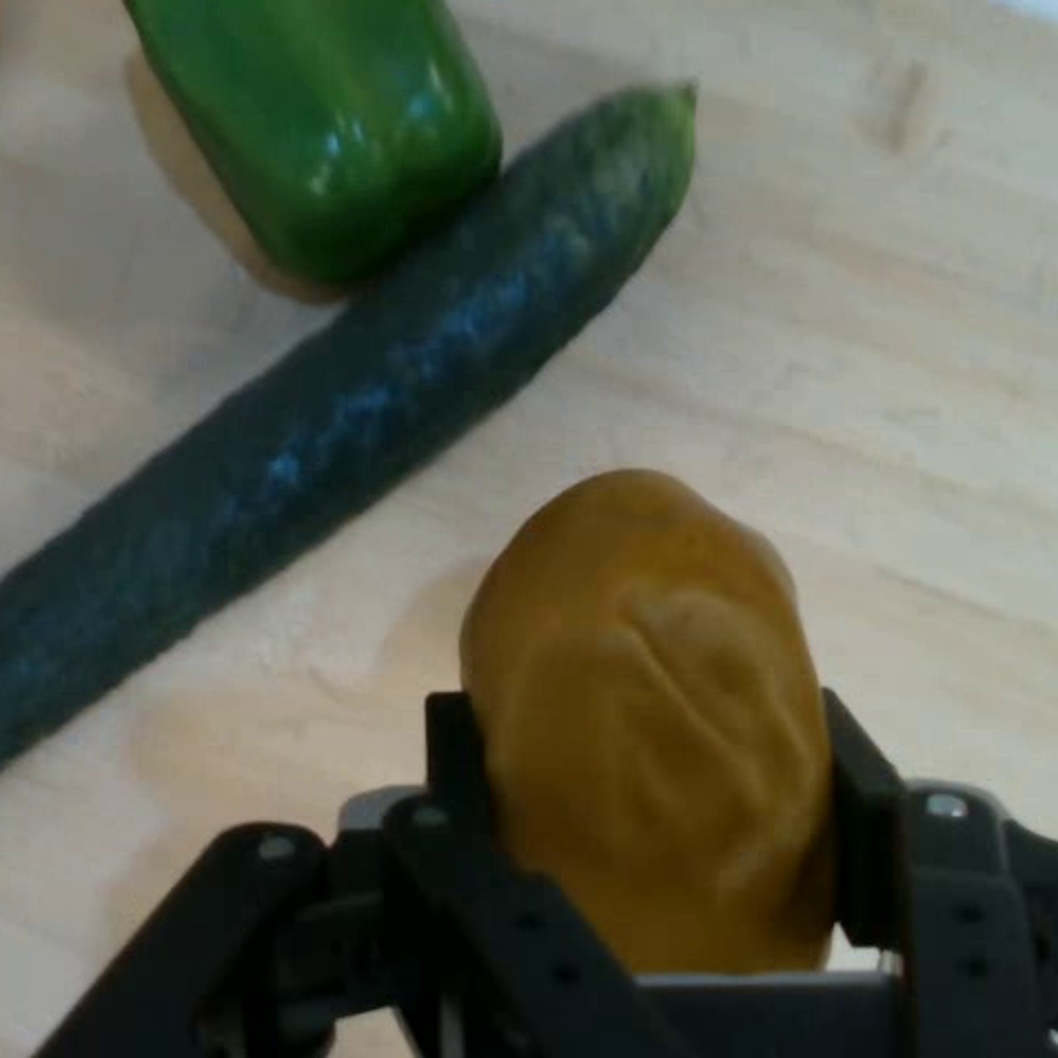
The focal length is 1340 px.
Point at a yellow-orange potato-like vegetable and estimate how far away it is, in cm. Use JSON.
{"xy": [653, 699], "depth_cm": 14.8}
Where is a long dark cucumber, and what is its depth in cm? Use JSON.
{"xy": [227, 502], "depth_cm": 28.2}
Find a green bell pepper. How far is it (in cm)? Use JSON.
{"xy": [327, 100], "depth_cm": 28.1}
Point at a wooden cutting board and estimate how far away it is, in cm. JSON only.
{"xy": [917, 331], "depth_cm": 30.4}
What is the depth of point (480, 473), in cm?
30.6
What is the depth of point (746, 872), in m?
0.145
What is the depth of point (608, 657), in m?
0.150
